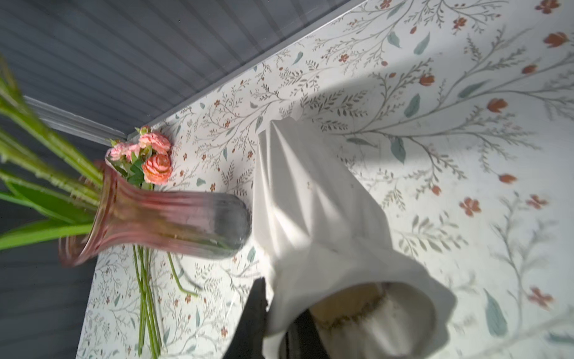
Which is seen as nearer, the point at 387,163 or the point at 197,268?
the point at 387,163

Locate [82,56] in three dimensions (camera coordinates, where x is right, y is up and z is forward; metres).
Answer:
(-0.469, 0.263, 0.452)

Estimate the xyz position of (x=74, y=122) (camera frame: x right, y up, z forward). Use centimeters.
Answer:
(-69.4, 17.5, 65.0)

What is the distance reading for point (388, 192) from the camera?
10.46 inches

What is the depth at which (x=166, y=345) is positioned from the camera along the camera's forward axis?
0.40 metres

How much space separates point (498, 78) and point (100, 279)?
0.92m

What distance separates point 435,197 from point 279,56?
354 millimetres

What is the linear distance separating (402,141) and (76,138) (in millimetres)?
943

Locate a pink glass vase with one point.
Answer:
(169,225)

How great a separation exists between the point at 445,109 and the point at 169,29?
49.9cm

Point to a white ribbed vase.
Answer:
(313, 199)

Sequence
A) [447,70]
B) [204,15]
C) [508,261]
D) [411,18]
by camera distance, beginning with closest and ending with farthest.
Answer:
1. [508,261]
2. [447,70]
3. [411,18]
4. [204,15]

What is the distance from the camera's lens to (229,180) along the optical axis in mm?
412

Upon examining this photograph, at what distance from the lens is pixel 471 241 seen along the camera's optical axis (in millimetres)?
219

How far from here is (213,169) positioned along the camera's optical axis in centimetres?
44.3

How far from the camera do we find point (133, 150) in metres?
0.56

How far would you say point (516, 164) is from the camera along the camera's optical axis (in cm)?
21.4

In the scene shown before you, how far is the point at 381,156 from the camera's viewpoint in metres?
0.28

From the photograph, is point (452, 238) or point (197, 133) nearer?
point (452, 238)
